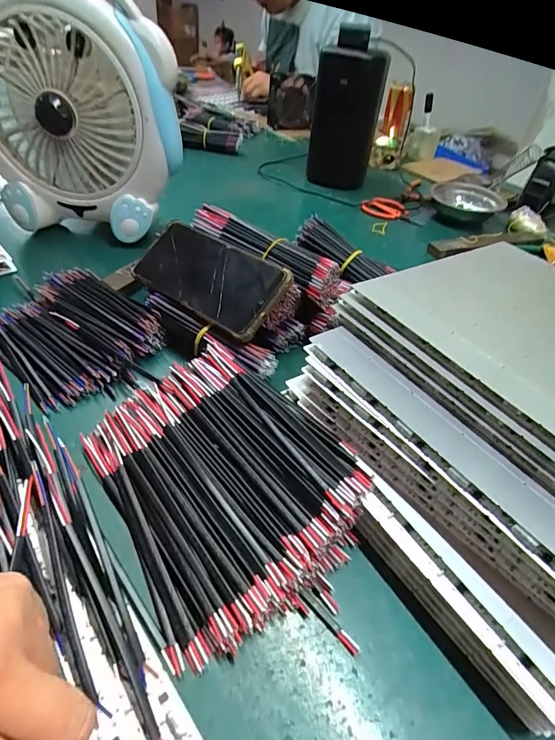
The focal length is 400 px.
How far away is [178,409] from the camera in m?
0.303

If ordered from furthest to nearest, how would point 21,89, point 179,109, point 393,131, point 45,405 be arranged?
point 179,109
point 393,131
point 21,89
point 45,405

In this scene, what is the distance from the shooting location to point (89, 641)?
0.215m

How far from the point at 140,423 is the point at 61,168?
41.5 centimetres

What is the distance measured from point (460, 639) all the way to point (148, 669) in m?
0.171

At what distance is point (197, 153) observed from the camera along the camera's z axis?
891 millimetres

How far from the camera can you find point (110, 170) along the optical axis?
49.6 cm

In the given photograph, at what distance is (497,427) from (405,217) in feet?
1.789

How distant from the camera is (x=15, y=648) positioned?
0.155 m

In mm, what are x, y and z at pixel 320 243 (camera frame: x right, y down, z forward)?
(52, -152, 478)

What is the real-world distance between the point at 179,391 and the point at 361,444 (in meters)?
0.143

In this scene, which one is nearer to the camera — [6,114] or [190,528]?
[190,528]

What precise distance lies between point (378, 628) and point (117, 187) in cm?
53.9

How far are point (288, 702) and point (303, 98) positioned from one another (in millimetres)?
1105

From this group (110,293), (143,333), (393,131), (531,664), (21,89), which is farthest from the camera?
(393,131)

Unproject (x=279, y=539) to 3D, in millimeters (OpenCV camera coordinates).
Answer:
(1, 101, 238)

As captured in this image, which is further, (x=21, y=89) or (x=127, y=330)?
(x=21, y=89)

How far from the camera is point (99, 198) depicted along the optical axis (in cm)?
51.4

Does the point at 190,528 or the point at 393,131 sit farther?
the point at 393,131

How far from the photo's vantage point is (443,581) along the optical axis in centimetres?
22.4

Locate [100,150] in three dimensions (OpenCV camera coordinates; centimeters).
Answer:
(-21.6, -26.7, 48.5)

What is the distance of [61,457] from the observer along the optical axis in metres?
0.268

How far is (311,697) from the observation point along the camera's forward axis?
20.7 cm
